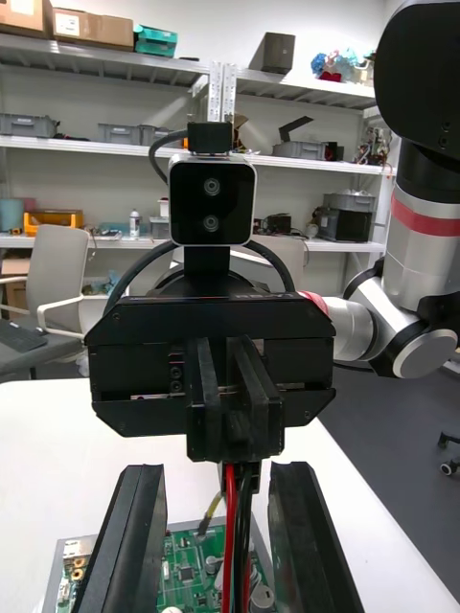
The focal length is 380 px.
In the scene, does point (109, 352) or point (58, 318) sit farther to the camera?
point (58, 318)

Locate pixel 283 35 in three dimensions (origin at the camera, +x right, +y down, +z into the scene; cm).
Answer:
(35.3, -168.8, 232.7)

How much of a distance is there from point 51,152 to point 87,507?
2.767m

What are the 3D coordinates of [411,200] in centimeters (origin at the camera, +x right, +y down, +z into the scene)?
(15.6, -8.8, 31.5)

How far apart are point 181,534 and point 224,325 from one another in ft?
0.954

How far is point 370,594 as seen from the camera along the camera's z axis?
46.6 cm

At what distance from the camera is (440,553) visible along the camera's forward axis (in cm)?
137.8

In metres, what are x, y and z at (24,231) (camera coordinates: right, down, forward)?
(-1.347, -0.492, 2.486)

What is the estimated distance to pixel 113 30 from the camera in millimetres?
2167

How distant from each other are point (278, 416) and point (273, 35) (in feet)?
9.221

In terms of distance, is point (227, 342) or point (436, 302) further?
point (436, 302)

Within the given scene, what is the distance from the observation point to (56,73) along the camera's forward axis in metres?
2.601

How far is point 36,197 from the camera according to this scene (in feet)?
9.065

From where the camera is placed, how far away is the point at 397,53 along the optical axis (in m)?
0.248

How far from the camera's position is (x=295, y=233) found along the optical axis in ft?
10.659

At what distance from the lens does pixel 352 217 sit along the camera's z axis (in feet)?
9.836

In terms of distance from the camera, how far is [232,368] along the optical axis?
150 millimetres

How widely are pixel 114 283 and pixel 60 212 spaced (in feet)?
1.994

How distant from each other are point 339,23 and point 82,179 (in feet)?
7.441

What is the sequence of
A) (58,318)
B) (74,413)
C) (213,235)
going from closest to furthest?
1. (213,235)
2. (74,413)
3. (58,318)

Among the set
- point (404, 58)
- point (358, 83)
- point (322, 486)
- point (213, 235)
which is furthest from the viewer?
point (358, 83)

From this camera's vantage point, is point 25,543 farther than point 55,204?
No

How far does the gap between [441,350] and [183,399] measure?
1.025ft
